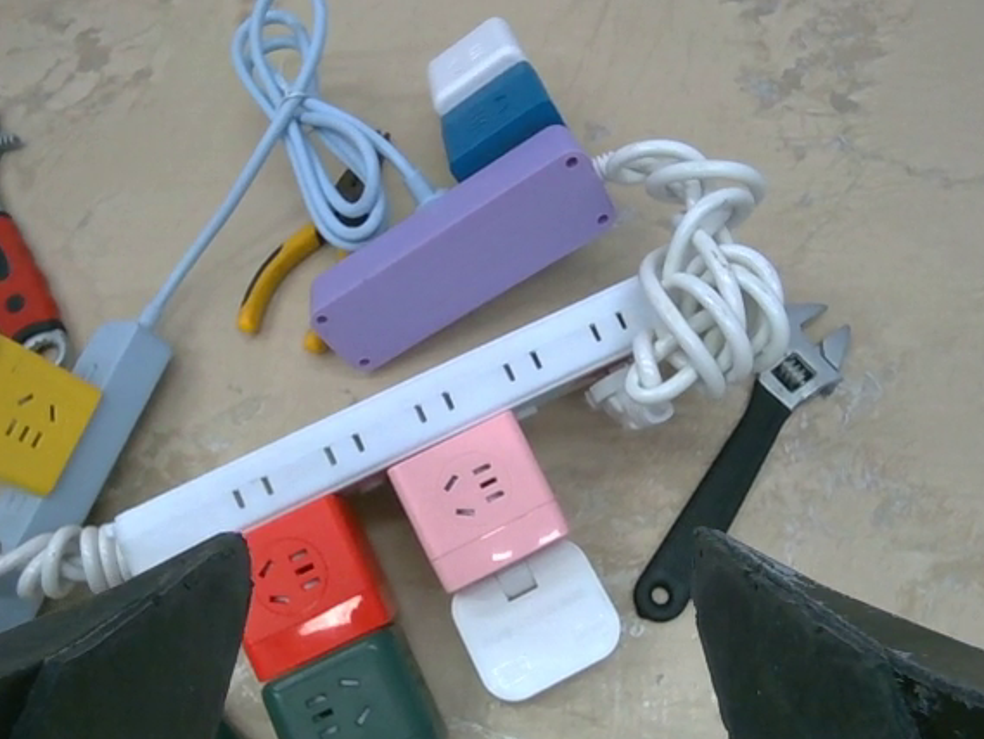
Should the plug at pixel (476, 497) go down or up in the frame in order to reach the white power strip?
Up.
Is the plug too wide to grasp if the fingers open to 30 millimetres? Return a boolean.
True
